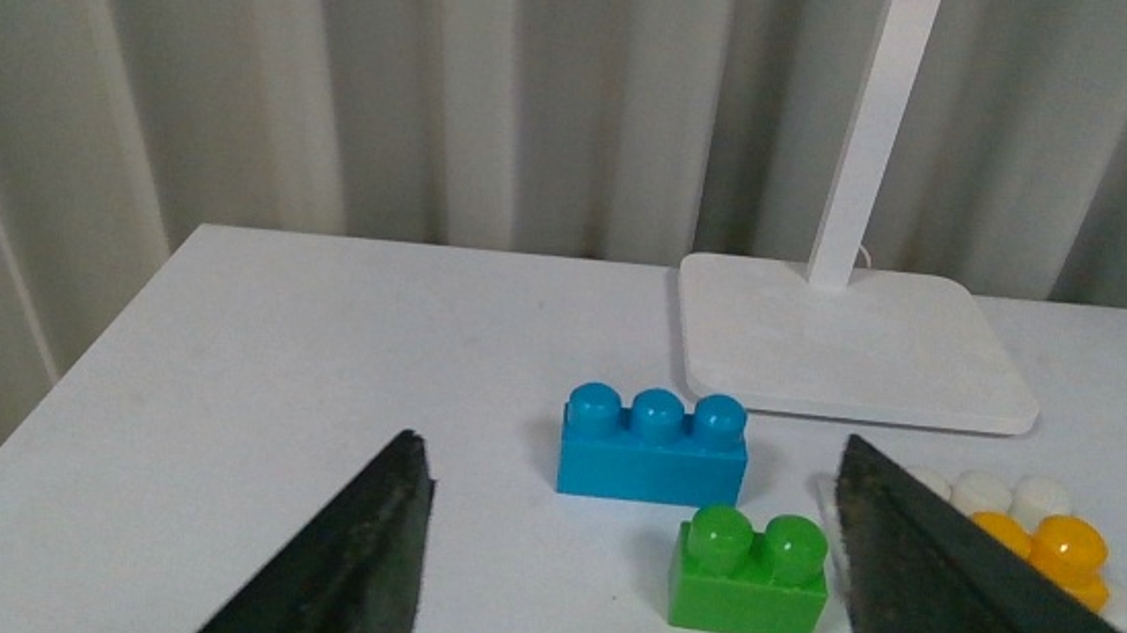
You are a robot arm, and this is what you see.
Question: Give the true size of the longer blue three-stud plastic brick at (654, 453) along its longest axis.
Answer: 3.7 inches

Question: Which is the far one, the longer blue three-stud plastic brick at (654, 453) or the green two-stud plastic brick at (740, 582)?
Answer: The longer blue three-stud plastic brick

